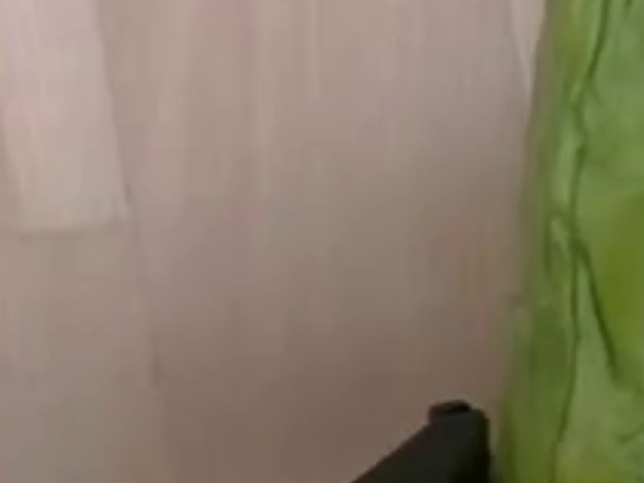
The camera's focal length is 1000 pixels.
[INFO] the point at (232, 63) depth estimate (meters): 0.12
[INFO] the point at (306, 216) camera distance (meters): 0.12
[INFO] camera distance difference the point at (174, 139) vs the point at (602, 293) (meters): 0.05
[INFO] distance the point at (497, 155) to the point at (306, 216) (meters): 0.02
